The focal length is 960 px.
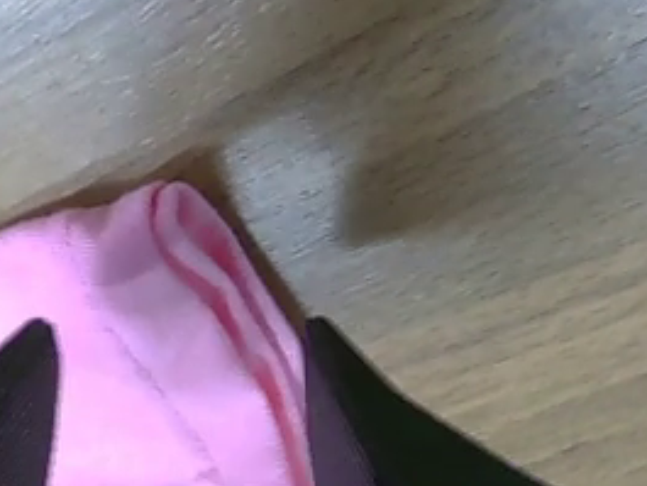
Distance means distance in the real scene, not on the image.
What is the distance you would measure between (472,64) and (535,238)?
32 millimetres

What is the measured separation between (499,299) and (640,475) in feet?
0.153

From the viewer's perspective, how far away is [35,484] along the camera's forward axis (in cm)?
12.8

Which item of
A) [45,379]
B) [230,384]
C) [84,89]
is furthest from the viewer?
[230,384]

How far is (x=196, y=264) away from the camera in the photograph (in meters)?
0.160

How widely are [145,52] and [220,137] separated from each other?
18mm

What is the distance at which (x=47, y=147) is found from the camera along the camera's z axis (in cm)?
16.1

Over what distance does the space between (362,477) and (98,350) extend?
0.312 ft

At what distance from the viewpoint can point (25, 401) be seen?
12.0 centimetres

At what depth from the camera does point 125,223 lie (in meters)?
0.158

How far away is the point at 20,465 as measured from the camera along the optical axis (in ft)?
0.383

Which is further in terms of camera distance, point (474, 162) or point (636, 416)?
point (636, 416)

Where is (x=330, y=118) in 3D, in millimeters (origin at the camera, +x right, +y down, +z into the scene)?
(1, -20, 151)

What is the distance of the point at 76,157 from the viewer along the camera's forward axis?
161 millimetres

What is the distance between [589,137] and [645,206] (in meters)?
0.015

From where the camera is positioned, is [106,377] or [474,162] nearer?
[474,162]

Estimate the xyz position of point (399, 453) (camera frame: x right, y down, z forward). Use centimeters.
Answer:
(0.7, 2.0, 9.4)

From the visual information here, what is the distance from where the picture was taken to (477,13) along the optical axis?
0.140 metres

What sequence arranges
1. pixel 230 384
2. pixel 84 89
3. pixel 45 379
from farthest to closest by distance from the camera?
1. pixel 230 384
2. pixel 84 89
3. pixel 45 379

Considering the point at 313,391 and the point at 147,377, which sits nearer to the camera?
the point at 313,391

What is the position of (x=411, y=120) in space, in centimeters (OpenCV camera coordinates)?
(1.3, -1.9, 15.0)

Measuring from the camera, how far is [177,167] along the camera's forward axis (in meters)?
0.160

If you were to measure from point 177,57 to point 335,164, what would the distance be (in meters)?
0.031
